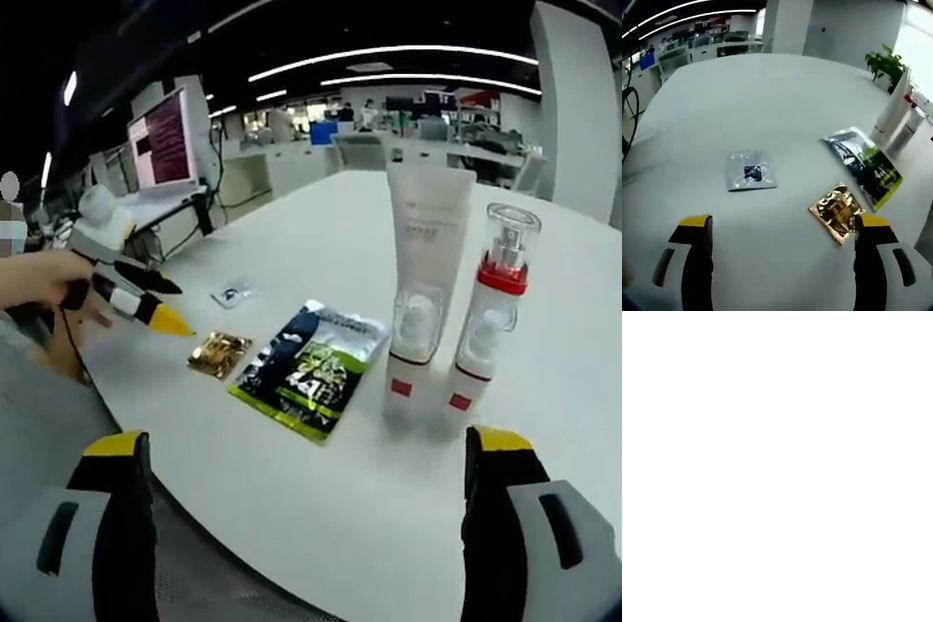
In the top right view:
- Guess how far the spot at pixel <860, 63> is from the lens.
(A) 1.153 meters
(B) 1.829 meters
- B
- depth of the dark green-printed sachet located at <866, 165>
(A) 0.404 meters
(B) 0.201 meters
- B
- Where along the depth axis is the white table located at <768, 97>, counting from the camera?
(A) 1.169 meters
(B) 0.318 meters
(C) 0.758 meters
(D) 0.491 meters
- B
- Which is at less depth: the spot at pixel <850, 238> or the spot at pixel <752, 135>?
(A) the spot at pixel <850, 238>
(B) the spot at pixel <752, 135>
- A
- what depth is the spot at pixel <766, 37> at
(A) 0.878 meters
(B) 2.068 meters
(C) 0.572 meters
(D) 1.347 meters
- B
- camera distance: the spot at pixel <712, 198> less than the spot at pixel <770, 151>?
(A) No
(B) Yes
- B
- Guess how far the spot at pixel <835, 83> is from the lens.
(A) 0.152 meters
(B) 0.477 meters
(C) 0.269 meters
- B
- Any idea how far the dark green-printed sachet located at <866, 165> is from the spot at pixel <712, 198>?
(A) 0.242 meters
(B) 0.359 meters
- A
